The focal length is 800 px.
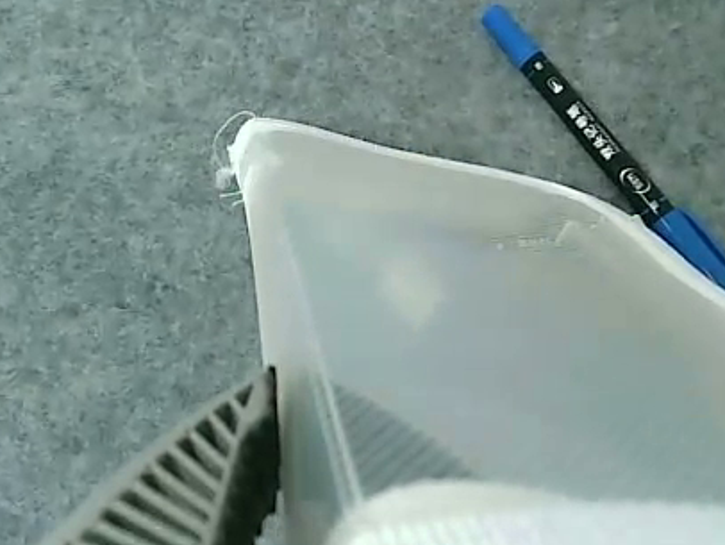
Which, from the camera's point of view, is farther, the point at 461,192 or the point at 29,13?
the point at 29,13

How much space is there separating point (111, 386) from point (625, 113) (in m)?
0.218

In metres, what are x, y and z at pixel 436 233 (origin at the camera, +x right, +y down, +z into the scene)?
(0.026, -0.014, 0.280)

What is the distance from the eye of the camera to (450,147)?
309mm

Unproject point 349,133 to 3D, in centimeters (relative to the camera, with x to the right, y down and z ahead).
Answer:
(-0.5, -5.3, 31.1)

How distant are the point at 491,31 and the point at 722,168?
0.334ft

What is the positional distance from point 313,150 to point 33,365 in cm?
12.8

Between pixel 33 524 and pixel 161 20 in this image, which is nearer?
pixel 33 524

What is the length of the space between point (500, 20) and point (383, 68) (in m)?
0.049

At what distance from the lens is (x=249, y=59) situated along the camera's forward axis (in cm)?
32.0

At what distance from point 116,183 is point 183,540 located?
235 mm

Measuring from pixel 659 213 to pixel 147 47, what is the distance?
0.205m

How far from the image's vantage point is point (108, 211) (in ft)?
1.006

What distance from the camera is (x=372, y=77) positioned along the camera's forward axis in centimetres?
31.7

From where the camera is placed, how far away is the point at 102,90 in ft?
1.044

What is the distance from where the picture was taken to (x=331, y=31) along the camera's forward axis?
0.322 metres

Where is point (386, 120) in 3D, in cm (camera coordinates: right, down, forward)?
(0.9, -5.8, 31.2)

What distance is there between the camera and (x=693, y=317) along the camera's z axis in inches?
10.54

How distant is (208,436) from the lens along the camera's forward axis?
0.120m

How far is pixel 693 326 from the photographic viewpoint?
26.6 centimetres
